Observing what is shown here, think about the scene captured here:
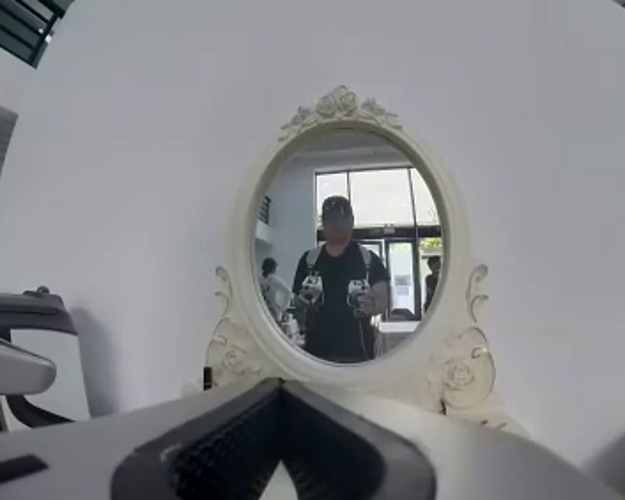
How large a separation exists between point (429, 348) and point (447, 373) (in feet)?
0.224

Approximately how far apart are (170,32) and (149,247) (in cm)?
88.8

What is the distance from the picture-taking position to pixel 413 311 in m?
0.570

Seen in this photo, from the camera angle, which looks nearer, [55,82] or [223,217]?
[223,217]

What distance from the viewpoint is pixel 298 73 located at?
0.665 meters

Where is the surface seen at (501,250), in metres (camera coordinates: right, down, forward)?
(0.410, 0.002, 0.526)

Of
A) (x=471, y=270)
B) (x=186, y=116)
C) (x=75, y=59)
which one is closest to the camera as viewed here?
(x=471, y=270)

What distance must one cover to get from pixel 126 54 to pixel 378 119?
45.14 inches

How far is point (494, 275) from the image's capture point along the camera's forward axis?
523 millimetres

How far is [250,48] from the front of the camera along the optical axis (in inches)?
28.05

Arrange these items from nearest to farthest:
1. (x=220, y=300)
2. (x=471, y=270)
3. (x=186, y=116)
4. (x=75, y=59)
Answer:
(x=471, y=270) → (x=220, y=300) → (x=186, y=116) → (x=75, y=59)

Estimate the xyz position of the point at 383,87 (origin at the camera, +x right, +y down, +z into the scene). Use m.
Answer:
(0.185, -0.406, 0.614)

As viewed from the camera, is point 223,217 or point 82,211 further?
point 82,211

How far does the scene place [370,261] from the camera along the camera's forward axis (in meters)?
0.606

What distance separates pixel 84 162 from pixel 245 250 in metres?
0.837

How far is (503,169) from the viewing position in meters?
0.541

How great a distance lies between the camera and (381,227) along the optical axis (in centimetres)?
61.1

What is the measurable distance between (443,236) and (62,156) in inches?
57.90

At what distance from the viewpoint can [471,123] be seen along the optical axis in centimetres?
56.4

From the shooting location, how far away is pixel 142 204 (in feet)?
2.344

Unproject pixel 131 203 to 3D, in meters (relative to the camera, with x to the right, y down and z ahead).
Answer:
(-0.563, -0.150, 0.725)

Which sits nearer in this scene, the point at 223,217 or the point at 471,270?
the point at 471,270

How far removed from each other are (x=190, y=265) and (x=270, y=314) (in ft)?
0.819
